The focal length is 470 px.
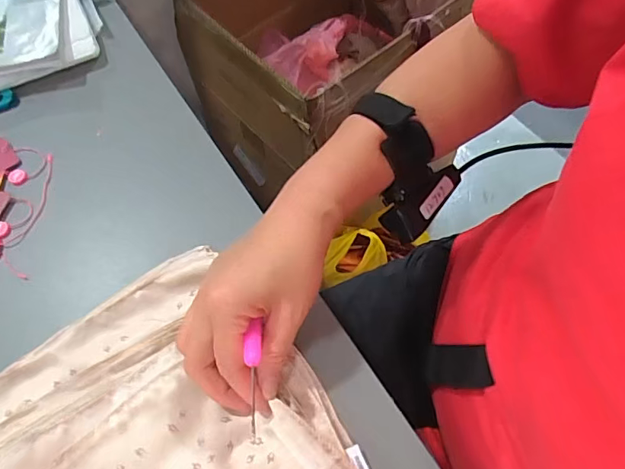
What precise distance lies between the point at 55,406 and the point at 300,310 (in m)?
0.193

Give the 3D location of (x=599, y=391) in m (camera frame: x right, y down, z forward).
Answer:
(0.130, 0.070, 0.218)

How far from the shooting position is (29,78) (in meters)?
0.479

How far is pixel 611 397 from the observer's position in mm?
211

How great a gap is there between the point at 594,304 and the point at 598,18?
166 millimetres

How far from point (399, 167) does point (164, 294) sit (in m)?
0.211

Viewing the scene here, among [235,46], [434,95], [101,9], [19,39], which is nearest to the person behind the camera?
[434,95]

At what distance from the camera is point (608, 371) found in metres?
0.212

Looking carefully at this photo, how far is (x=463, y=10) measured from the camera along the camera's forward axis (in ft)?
2.360

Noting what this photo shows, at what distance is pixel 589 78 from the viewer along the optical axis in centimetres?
29.2

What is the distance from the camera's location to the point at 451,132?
353 millimetres

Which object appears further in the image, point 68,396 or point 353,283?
point 353,283

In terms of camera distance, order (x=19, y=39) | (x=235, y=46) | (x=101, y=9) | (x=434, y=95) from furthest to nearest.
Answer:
(x=235, y=46)
(x=101, y=9)
(x=19, y=39)
(x=434, y=95)

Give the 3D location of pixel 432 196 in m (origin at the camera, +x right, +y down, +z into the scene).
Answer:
(0.094, -0.030, 0.365)

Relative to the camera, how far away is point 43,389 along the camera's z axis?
35.4 cm

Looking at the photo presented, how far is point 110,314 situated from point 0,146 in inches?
8.79

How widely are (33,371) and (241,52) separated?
1.626 feet

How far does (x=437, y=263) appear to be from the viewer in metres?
0.495

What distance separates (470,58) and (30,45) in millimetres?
436

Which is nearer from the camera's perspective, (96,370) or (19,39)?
(96,370)

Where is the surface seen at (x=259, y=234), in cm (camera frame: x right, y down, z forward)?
(-3.5, 0.0, 31.6)

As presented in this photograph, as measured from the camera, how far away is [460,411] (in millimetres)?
372

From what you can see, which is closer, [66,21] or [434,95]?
[434,95]
